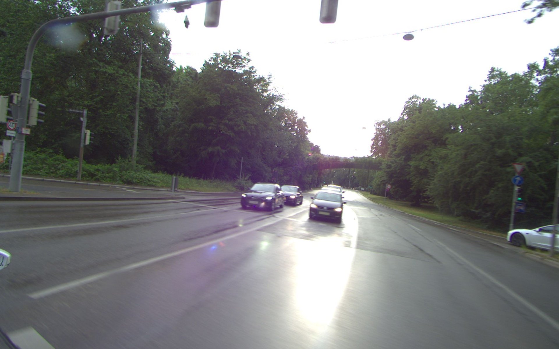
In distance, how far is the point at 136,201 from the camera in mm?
12864

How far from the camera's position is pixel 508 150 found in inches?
762

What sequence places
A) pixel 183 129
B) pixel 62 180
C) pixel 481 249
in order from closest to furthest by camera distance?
1. pixel 481 249
2. pixel 62 180
3. pixel 183 129

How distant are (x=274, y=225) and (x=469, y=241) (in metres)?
9.78

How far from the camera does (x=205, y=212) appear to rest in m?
12.0

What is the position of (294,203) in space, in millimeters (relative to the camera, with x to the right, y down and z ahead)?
(963, 1444, 20717)

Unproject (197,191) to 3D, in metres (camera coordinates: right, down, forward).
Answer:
(-7.37, 0.79, 25.44)

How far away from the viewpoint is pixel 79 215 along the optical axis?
801 cm

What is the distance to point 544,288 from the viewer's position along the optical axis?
21.2ft

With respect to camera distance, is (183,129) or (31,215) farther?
(183,129)

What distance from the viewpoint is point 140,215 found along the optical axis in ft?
31.3

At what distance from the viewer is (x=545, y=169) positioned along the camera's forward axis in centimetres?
1905

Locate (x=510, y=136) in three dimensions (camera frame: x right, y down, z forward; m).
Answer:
(17.22, -3.32, 21.55)

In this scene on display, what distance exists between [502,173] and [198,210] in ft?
79.8

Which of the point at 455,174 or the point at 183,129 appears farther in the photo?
the point at 183,129

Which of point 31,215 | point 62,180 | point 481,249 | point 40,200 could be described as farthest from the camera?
point 62,180

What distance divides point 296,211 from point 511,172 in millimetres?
17189

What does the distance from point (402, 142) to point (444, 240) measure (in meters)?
32.0

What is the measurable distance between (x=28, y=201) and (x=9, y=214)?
1.92m

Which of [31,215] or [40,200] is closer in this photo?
[31,215]

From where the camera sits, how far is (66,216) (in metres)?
7.65

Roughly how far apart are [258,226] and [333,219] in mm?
4864

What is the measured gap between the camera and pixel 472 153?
22832 mm
